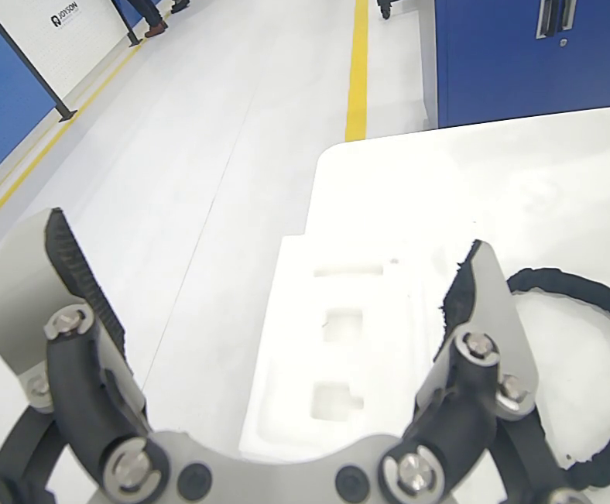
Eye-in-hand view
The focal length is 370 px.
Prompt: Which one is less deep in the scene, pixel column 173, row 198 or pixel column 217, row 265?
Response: Pixel column 217, row 265.

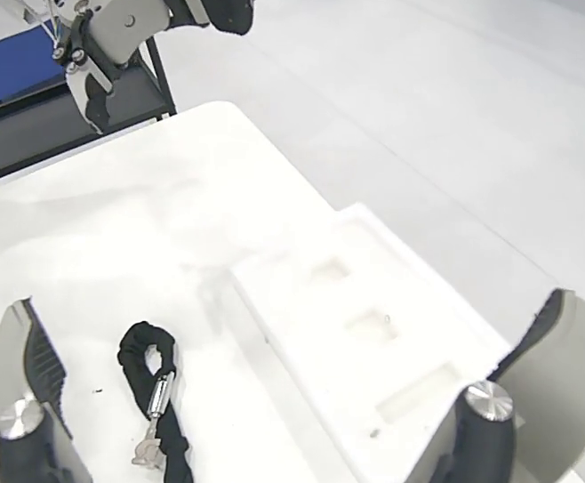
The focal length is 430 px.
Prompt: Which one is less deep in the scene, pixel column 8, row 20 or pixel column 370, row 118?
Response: Pixel column 8, row 20.

